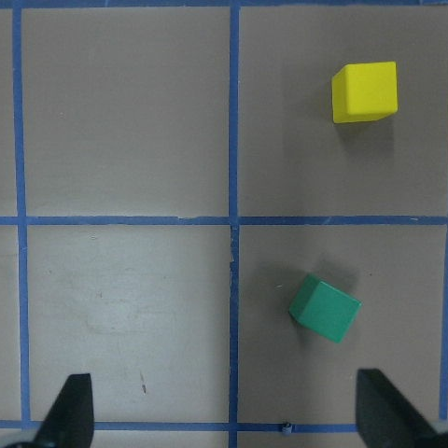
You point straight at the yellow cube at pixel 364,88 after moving 0.159 metres right and 0.161 metres up.
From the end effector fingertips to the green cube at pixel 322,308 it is 0.303 metres.
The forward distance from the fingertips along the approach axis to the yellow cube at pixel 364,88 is 0.285 metres.
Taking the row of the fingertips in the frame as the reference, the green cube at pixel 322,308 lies above it.
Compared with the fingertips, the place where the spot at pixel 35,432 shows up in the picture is lower.
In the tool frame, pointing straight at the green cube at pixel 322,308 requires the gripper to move down.
